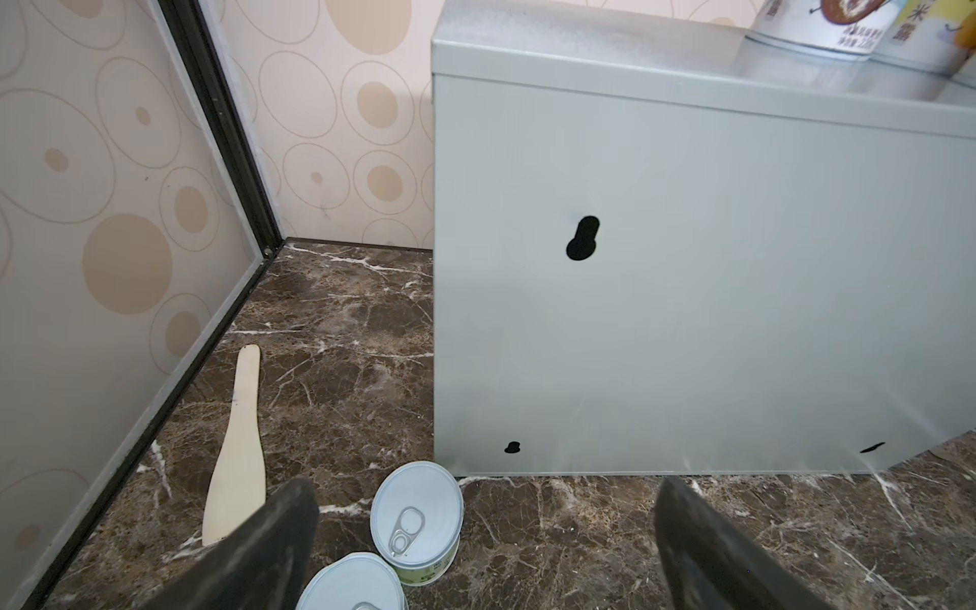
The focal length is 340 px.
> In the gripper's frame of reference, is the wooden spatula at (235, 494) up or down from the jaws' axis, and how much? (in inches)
The gripper should go 8.2 inches down.
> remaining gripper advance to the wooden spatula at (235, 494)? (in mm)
156 millimeters in the pointing direction.
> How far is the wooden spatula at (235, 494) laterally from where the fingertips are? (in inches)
Probably 9.2 inches to the left.
